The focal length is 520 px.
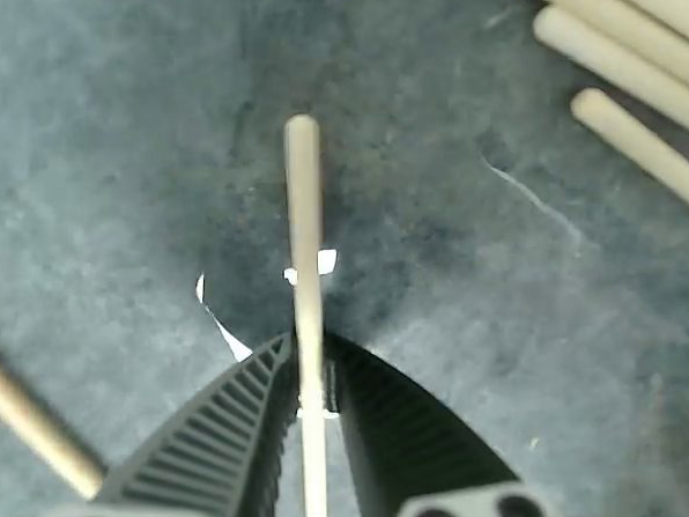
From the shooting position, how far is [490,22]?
92 millimetres

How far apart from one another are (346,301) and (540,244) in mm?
43

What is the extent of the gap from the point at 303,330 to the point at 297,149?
0.040m

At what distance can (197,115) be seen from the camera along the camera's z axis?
0.096 m

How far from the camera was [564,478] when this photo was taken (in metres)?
0.142

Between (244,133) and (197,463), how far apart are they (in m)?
0.059

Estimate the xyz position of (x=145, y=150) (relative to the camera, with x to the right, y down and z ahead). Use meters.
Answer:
(-0.037, -0.020, 0.098)

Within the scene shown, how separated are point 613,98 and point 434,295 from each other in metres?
0.051

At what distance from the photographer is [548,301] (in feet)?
0.385

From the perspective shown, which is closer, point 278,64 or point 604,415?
point 278,64

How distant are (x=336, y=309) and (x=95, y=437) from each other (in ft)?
0.225

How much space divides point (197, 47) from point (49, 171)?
0.122 feet

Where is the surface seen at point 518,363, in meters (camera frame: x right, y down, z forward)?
(0.041, 0.025, 0.125)

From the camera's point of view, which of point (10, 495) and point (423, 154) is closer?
point (423, 154)

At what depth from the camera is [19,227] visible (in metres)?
0.103

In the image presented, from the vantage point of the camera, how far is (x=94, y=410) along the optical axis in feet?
0.406

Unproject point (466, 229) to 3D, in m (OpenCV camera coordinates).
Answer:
(0.025, -0.006, 0.109)

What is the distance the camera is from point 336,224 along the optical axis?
0.107m

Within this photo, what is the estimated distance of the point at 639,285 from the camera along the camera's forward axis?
0.117 meters

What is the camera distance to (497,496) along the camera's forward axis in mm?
76

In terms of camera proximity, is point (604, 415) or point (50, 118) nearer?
point (50, 118)
